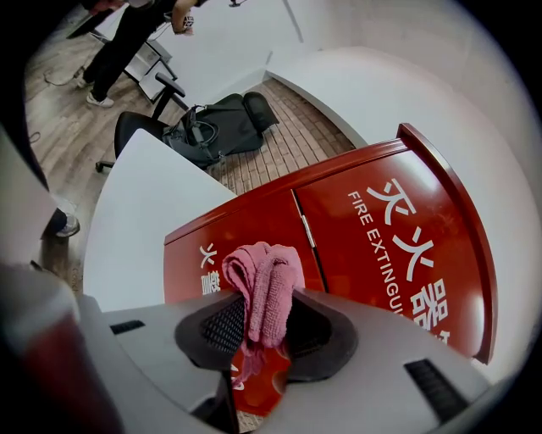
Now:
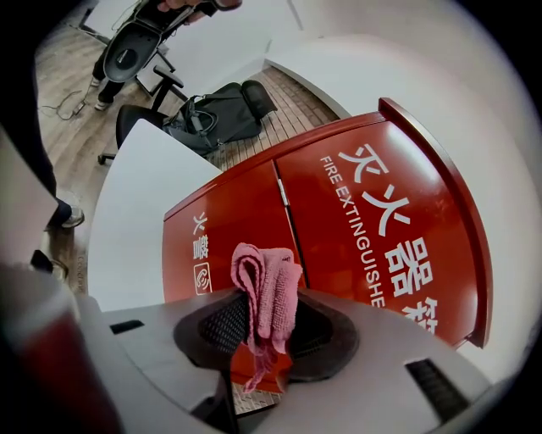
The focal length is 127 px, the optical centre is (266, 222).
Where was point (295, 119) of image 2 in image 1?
[297, 132]
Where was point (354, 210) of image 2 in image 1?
[385, 256]
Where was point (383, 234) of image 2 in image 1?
[410, 279]
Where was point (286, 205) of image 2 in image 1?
[313, 247]
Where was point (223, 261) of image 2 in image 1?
hidden
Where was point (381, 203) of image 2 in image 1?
[409, 248]
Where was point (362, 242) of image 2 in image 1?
[391, 288]
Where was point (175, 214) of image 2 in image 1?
[178, 239]
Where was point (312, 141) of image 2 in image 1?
[336, 172]
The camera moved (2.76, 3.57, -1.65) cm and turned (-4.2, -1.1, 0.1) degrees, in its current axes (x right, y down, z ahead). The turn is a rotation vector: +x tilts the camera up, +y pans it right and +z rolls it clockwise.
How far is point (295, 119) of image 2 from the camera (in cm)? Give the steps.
Same point in image 1: (297, 132)
Lens distortion: too large to triangulate
Depth by eye ≈ 72.7 cm
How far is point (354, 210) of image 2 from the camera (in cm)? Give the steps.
Same point in image 1: (385, 256)
Lens distortion: too large to triangulate
Depth by eye ≈ 10.9 cm
